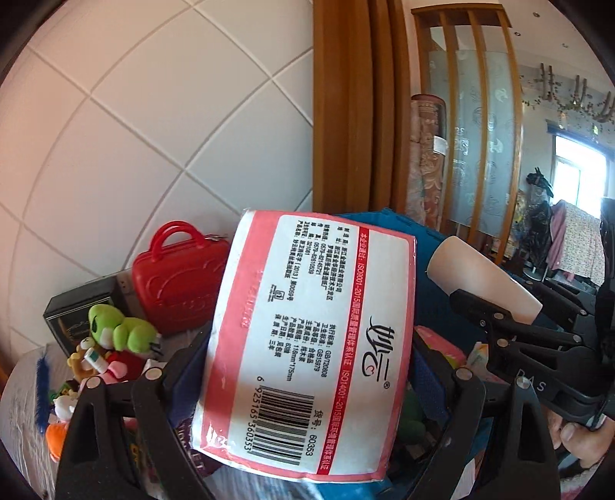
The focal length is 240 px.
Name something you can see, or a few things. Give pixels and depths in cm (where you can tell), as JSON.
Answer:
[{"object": "dark box", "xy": [73, 319]}, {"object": "grey cloth table", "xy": [19, 423]}, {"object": "green frog plush", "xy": [118, 330], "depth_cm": 39.8}, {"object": "blue bin", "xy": [427, 234], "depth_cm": 49.3}, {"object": "red toy suitcase", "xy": [173, 284], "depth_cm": 52.9}]

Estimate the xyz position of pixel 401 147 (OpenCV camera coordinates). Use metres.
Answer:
(0.411, -0.487, 0.876)

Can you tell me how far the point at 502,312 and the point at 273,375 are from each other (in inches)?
5.54

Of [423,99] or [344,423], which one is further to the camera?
[423,99]

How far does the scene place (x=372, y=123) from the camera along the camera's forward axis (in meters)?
0.779

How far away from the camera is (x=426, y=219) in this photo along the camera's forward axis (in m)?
1.148

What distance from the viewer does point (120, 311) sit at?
0.500 meters

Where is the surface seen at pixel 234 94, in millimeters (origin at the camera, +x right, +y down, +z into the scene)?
(-223, -514, 576)

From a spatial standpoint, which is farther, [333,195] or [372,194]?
[372,194]

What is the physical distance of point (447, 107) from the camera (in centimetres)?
100.0

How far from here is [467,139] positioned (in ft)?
3.364

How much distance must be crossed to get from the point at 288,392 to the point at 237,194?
729mm

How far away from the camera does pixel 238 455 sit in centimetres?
6.8

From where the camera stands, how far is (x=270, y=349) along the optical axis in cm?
8.5

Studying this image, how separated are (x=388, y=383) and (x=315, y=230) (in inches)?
2.79

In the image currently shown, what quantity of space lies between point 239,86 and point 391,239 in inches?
29.58

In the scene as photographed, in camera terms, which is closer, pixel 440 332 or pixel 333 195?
pixel 440 332

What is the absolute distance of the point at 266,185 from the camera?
2.531 ft
